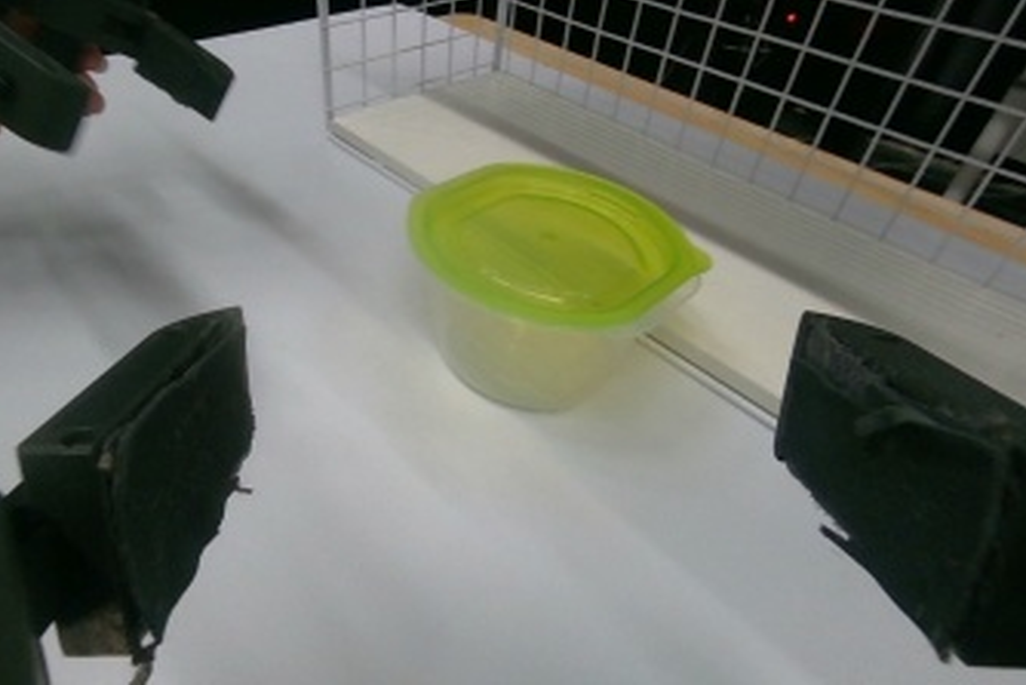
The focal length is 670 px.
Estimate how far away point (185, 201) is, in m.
0.369
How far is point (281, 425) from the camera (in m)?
0.253
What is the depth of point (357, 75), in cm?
52.4
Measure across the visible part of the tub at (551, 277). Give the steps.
Physical size ≈ 10.1 cm
Edge pixels: (443, 355), (613, 185)
Apparent size = √((613 - 443)² + (355 - 185)²) = 240 px
